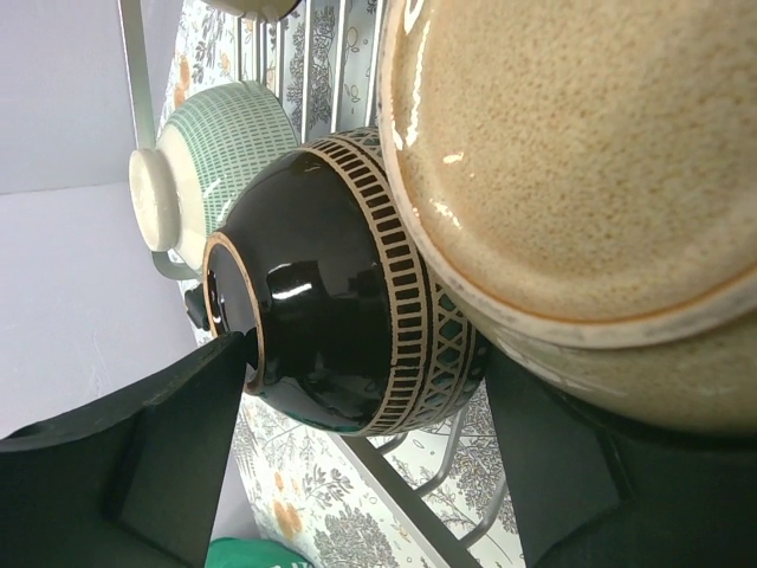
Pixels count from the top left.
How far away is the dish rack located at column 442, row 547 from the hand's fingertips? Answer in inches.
2.9 in
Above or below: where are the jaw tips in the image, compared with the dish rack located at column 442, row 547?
above
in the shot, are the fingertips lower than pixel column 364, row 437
no
